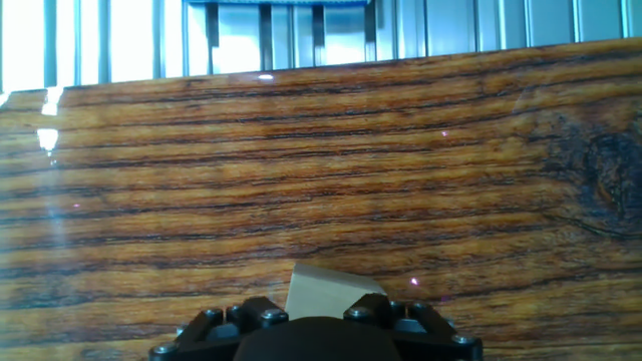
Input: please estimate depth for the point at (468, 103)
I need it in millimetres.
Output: It's roughly 348 mm from the lens.
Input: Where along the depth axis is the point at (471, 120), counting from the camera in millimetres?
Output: Approximately 348 mm.
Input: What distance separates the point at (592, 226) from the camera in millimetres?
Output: The point at (592, 226) sits about 348 mm away.
